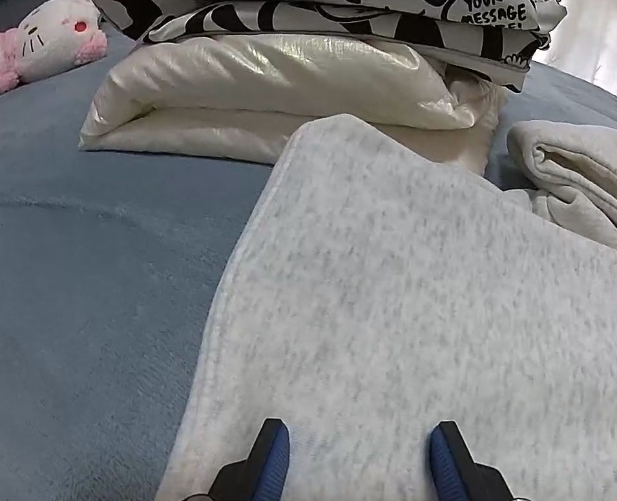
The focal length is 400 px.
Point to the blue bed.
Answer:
[0, 283]

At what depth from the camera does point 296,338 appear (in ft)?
0.412

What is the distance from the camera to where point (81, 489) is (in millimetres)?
86

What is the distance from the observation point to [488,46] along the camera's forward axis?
18.6 cm

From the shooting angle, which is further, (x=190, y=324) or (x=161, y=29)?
(x=161, y=29)

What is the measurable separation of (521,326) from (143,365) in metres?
0.140

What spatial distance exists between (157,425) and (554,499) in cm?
12.5

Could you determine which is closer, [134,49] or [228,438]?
[228,438]

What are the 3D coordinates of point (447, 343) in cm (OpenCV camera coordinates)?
(4.8, 3.1, 12.8)

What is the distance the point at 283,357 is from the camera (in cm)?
12.0

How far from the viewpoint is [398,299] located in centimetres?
14.0

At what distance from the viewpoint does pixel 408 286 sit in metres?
0.145

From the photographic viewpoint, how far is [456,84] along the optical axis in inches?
8.18

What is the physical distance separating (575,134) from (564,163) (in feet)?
0.186

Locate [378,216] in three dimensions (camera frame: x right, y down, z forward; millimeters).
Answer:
(29, -15, 166)

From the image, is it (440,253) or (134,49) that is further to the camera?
(134,49)

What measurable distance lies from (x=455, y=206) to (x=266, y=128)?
123 mm

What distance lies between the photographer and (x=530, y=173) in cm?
22.7
